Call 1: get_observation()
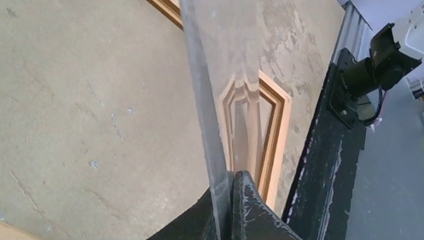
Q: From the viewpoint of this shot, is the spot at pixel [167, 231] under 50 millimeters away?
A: no
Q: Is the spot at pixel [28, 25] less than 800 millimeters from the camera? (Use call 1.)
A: yes
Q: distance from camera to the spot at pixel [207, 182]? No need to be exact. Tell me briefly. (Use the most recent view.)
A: 418 millimeters from the camera.
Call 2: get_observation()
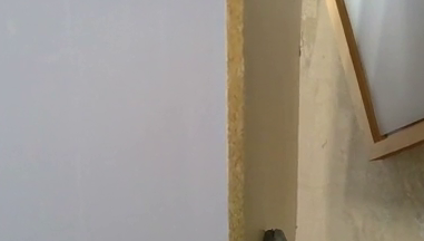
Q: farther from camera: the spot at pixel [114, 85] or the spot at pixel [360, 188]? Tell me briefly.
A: I think the spot at pixel [114, 85].
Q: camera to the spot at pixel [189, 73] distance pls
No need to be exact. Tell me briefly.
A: It's 736 millimeters away.
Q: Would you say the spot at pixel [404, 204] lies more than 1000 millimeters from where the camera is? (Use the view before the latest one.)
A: no
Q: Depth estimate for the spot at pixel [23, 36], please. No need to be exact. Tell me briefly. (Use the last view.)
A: Its depth is about 640 millimeters.
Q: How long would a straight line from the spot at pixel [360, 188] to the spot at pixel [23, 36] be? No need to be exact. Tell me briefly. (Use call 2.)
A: Best guess: 452 millimeters.
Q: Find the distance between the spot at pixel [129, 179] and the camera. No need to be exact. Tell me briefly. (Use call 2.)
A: Looks like 697 millimeters.
